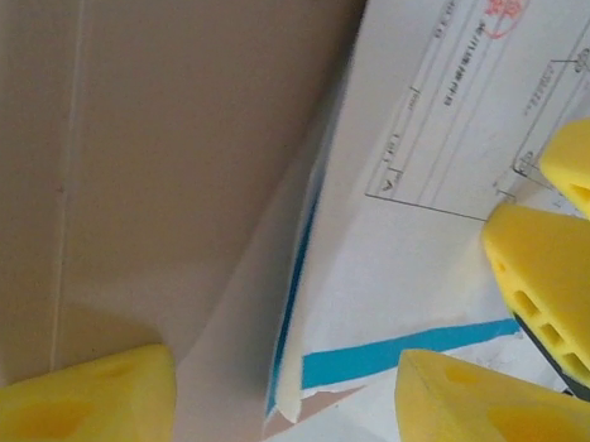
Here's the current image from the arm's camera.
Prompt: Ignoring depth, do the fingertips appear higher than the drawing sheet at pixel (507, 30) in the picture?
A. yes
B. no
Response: B.

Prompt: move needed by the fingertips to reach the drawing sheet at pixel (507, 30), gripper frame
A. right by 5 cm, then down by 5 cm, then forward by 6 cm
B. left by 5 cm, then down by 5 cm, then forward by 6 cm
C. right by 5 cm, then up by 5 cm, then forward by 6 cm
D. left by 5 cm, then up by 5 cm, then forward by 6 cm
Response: C.

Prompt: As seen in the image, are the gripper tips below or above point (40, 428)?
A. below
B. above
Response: B.

